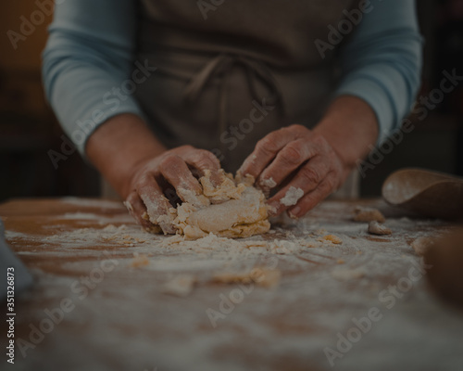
(1) how far away is the dough scrap located at [223, 211] from the camera in this shot
Solution: 31.0 inches
